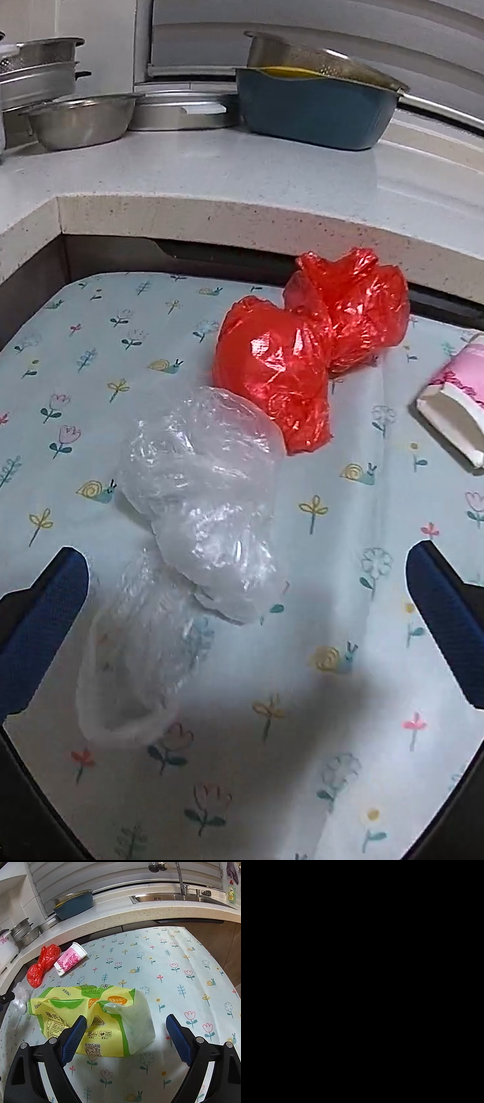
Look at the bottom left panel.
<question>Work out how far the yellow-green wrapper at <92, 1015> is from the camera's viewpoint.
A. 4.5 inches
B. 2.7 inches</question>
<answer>A</answer>
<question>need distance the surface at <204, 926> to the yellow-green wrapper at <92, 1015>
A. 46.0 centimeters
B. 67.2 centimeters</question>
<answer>A</answer>
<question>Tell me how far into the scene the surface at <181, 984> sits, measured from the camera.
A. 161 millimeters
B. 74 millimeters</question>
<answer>A</answer>
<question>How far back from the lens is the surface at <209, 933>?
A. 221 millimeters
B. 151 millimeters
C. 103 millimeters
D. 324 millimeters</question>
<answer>D</answer>
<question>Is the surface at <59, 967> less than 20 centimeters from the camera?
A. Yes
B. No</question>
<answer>B</answer>
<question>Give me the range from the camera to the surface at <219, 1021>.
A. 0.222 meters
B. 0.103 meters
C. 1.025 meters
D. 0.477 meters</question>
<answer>B</answer>
